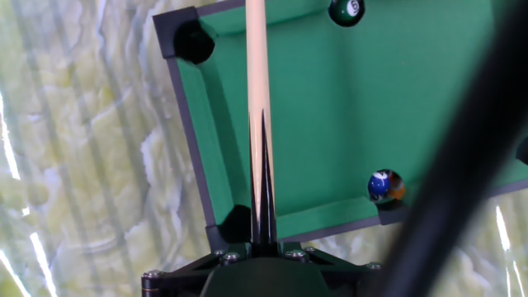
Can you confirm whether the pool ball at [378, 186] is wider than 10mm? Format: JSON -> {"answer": true}
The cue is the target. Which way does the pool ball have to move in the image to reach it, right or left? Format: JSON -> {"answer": "left"}
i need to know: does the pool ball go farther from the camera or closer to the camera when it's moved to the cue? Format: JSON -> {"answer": "closer"}
